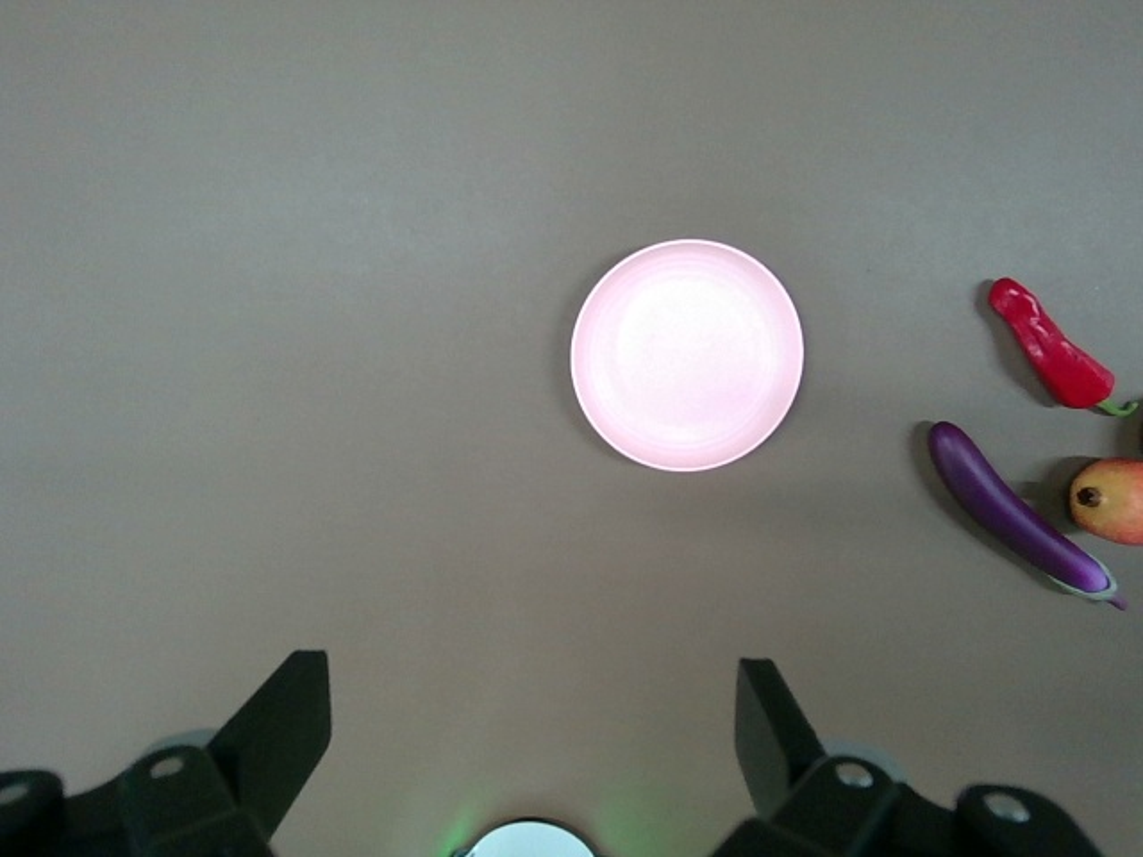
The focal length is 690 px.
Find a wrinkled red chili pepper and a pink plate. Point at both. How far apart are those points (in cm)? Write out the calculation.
Wrinkled red chili pepper: at (1068, 374), depth ~ 58.6 cm
Pink plate: at (688, 331), depth ~ 60.9 cm
Gap in the image plane ~ 32.5 cm
Depth gap = 60.9 - 58.6 = 2.3 cm
Total distance = sqrt(gap in the image plane**2 + depth gap**2) = sqrt(32.5**2 + 2.3**2) = 32.6 cm
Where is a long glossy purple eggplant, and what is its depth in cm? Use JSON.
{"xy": [967, 472], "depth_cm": 59.7}
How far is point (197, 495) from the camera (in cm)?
66.2
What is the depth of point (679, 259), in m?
0.587
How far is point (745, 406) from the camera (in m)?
0.616
